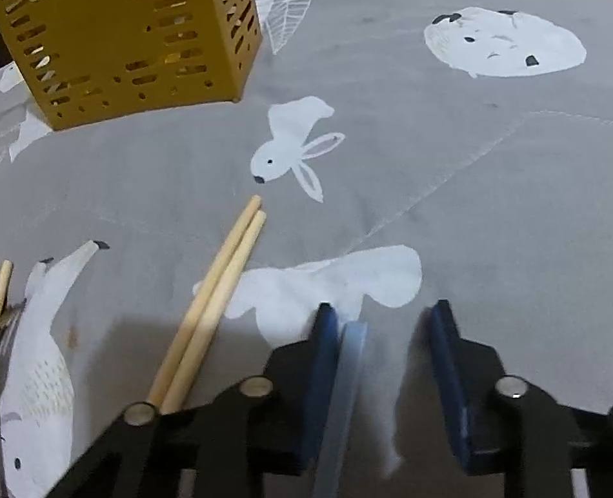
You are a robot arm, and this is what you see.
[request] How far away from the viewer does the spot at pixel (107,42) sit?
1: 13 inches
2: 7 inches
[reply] 2: 7 inches
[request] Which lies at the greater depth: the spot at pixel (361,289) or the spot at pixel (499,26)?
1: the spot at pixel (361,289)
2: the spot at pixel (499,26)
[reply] 2: the spot at pixel (499,26)
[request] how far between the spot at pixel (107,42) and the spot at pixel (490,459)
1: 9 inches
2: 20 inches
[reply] 1: 9 inches
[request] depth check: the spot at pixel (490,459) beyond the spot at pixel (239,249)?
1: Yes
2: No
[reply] 2: No
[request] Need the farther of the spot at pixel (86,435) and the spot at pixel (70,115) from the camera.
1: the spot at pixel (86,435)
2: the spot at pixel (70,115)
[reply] 2: the spot at pixel (70,115)
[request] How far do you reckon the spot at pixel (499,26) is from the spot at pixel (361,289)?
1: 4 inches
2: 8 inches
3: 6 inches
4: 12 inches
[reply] 2: 8 inches
